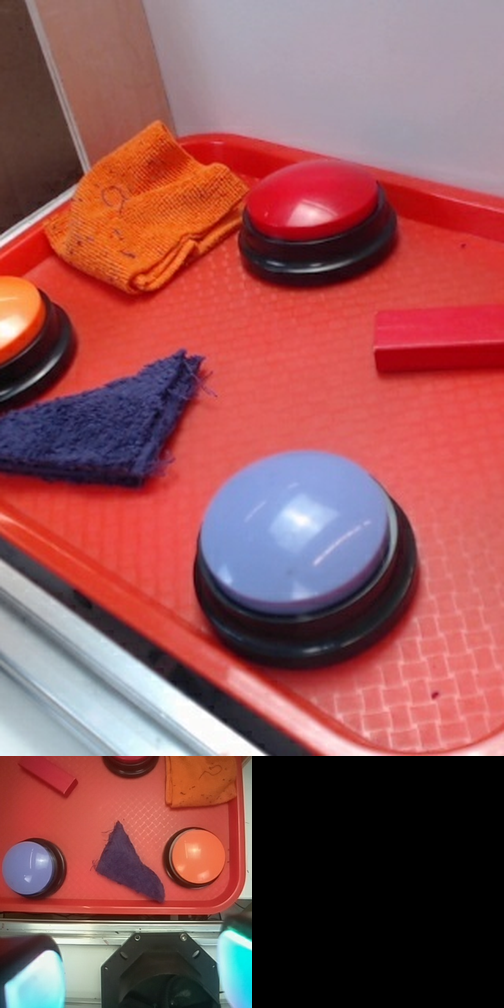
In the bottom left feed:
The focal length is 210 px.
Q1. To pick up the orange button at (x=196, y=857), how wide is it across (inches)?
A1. 2.9 inches

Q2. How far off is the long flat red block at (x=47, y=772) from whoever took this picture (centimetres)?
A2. 29.0 centimetres

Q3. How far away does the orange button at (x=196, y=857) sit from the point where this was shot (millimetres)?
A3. 269 millimetres

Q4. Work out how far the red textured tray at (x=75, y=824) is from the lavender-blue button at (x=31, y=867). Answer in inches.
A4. 3.3 inches

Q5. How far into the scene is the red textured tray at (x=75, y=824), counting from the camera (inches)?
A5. 11.8 inches

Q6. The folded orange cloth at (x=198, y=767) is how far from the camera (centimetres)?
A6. 28.8 centimetres

